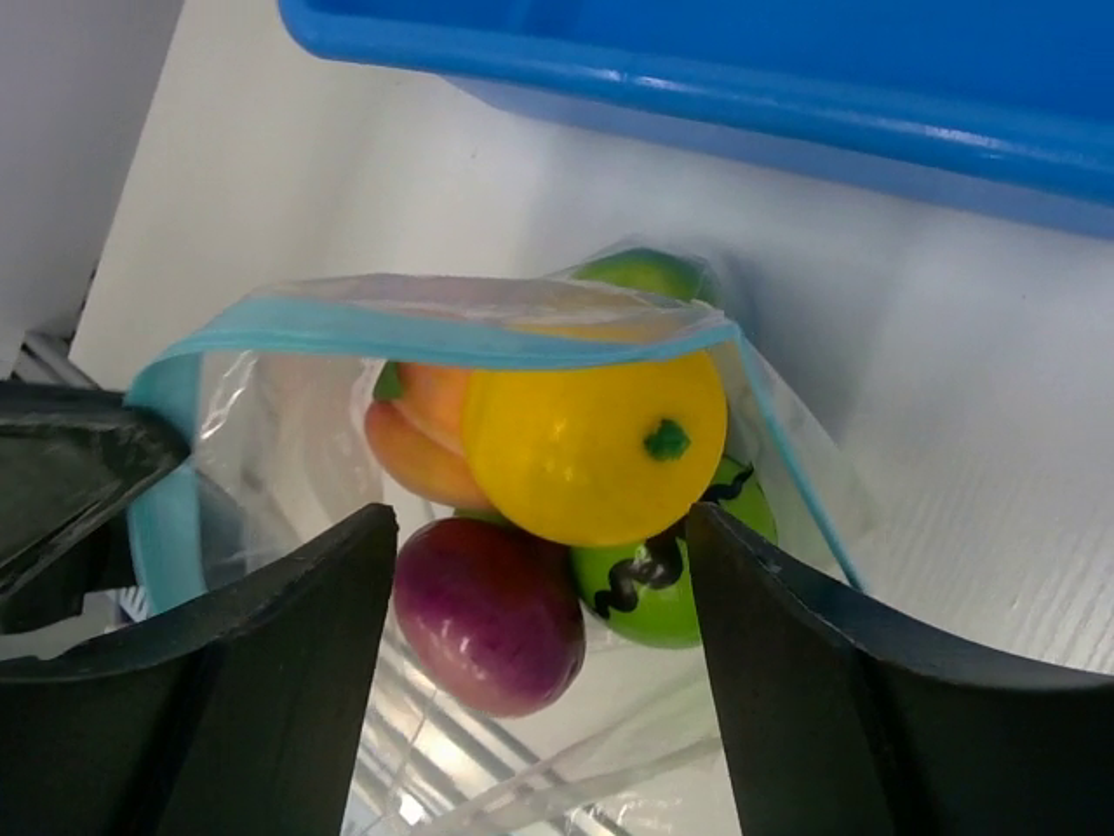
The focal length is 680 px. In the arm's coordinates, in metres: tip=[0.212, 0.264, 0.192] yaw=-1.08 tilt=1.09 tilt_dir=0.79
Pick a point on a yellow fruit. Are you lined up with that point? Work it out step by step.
Yellow fruit: pixel (594, 444)
Going straight down, the gripper lands at: (617, 517)
Error right in the image ≈ -0.002 m
Error up in the image ≈ 0.019 m
Image right, in the arm's axes = (cos(yaw), sin(yaw)) = (cos(-1.08), sin(-1.08)) = (0.471, -0.882)
Image up, in the arm's axes = (-sin(yaw), cos(yaw)) = (0.882, 0.471)
Move = error right × image right + error up × image up = -0.002 × (0.471, -0.882) + 0.019 × (0.882, 0.471) = (0.016, 0.011) m
New position = tip + move = (0.212, 0.264) + (0.016, 0.011) = (0.228, 0.275) m
Distance to move = √(0.016² + 0.011²) = 0.019 m
Lined up (within 0.02 m)? 0.019 < 0.02, so yes
